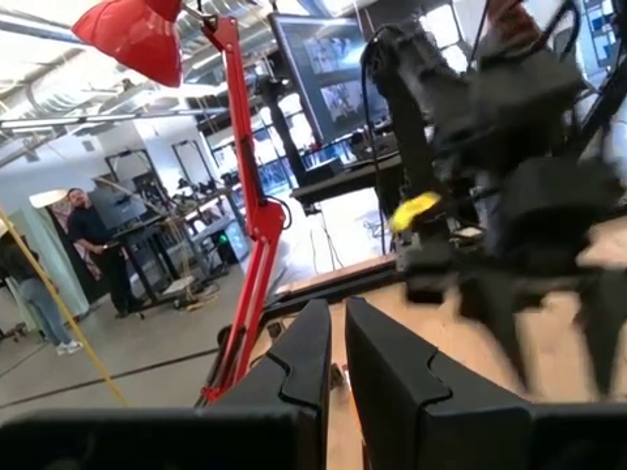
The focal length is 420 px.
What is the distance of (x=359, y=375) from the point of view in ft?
0.291

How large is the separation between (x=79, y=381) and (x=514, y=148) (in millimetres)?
3893

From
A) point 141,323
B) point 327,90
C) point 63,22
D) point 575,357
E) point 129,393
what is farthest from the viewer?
point 141,323

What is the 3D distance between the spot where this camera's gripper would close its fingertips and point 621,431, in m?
0.078

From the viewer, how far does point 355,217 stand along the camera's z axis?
10.965 feet

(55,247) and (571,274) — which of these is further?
(55,247)

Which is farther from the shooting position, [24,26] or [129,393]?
[24,26]

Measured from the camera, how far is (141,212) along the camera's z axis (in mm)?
4667

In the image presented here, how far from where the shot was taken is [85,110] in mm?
4819

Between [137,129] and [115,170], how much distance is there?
1.901ft

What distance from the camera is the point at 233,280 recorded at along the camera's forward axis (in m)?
4.492

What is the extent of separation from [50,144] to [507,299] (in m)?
5.857

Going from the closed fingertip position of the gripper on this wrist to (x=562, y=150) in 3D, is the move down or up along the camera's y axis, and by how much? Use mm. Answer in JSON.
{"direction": "up", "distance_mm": 76}

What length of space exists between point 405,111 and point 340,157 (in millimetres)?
797

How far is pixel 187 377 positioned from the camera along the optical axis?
270.2 centimetres

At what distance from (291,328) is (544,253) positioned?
0.810 ft

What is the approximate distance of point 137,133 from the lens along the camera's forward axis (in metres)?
5.124

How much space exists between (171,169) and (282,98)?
4056 mm

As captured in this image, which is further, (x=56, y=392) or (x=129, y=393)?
(x=56, y=392)

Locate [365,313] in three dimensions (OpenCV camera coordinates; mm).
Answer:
(11, 17, 93)

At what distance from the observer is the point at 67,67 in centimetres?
433.0

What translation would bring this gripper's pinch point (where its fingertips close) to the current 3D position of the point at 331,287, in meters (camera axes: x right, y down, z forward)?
(0.030, 0.087, 0.750)

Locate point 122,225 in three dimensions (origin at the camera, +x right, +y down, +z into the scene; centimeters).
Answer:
(-210.6, -10.8, 454.0)

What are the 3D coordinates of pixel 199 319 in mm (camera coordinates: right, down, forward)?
(-1017, 747, 3698)

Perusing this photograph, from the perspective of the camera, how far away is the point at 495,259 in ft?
0.959

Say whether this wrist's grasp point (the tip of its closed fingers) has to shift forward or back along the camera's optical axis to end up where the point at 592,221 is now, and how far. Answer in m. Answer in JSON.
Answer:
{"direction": "forward", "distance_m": 0.154}

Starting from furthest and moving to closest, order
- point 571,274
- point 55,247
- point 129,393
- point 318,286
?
point 55,247
point 129,393
point 318,286
point 571,274
